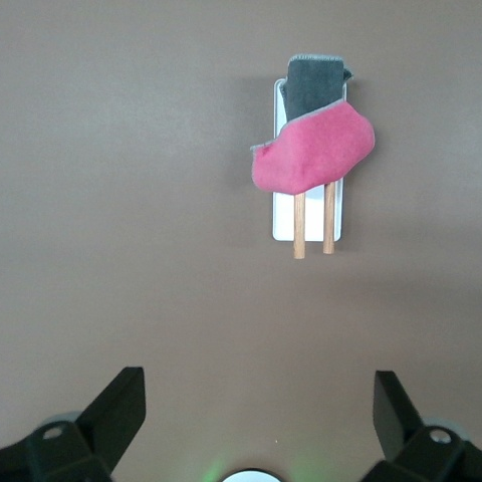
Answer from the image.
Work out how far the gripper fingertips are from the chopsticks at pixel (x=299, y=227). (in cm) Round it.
Around 34 centimeters

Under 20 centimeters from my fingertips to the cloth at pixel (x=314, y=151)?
No

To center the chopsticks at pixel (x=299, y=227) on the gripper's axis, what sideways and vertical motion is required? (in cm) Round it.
Right by 3 centimeters and up by 6 centimeters

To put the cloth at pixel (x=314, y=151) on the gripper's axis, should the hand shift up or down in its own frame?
Up

